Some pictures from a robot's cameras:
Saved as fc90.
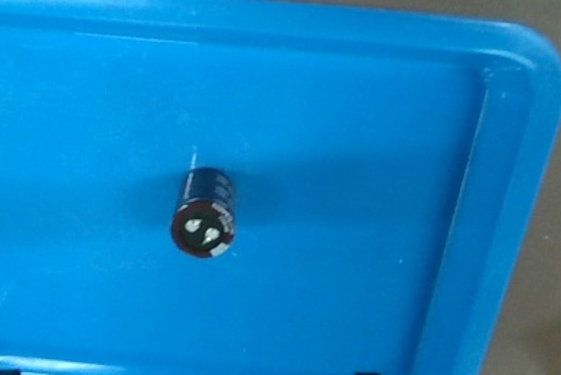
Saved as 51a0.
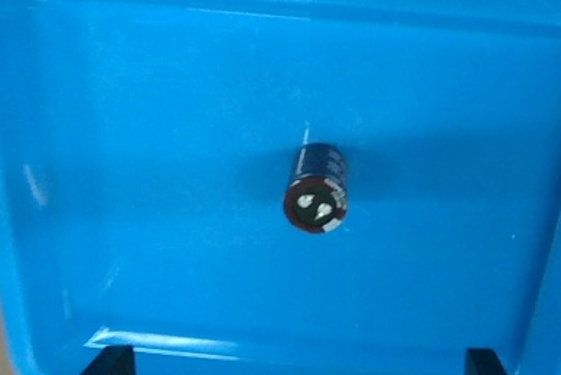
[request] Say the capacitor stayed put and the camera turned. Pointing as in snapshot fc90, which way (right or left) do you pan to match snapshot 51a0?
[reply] left
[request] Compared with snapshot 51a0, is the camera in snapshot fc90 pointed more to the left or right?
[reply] right
